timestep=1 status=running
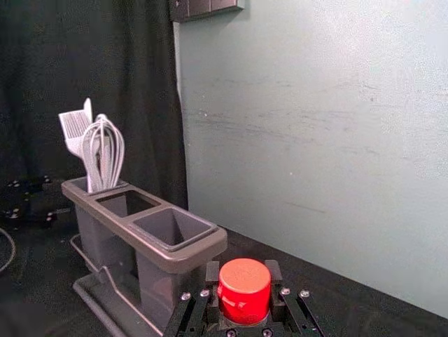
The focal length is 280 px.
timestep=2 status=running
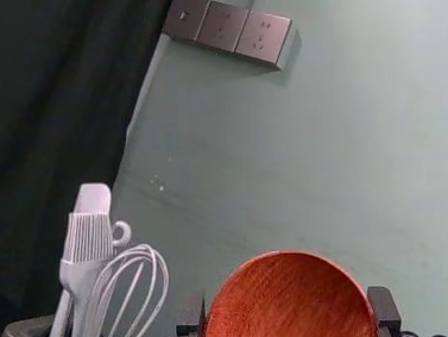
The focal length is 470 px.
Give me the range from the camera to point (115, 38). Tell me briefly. Roughly 894 millimeters from the viewpoint.
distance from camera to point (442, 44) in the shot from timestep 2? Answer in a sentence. It's 721 millimeters away.
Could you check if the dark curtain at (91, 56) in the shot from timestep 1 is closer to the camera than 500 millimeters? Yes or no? no
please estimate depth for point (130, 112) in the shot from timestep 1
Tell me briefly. 910 millimeters, roughly.
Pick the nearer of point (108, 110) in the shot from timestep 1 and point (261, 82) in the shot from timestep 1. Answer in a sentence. The closer one is point (261, 82) in the shot from timestep 1.
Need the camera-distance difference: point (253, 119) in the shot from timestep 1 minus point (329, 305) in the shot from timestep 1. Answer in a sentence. Point (253, 119) in the shot from timestep 1 is 431 millimeters farther back.
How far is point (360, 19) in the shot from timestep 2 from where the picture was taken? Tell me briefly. Roughly 781 millimeters from the viewpoint.
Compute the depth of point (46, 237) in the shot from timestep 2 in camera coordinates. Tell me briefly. Roughly 930 millimeters.
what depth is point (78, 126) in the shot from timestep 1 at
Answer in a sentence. That's 319 millimeters.
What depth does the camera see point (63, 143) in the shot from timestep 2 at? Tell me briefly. 901 millimeters or so.
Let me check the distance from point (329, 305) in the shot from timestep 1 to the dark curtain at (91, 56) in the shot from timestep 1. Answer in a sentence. The distance is about 853 millimeters.
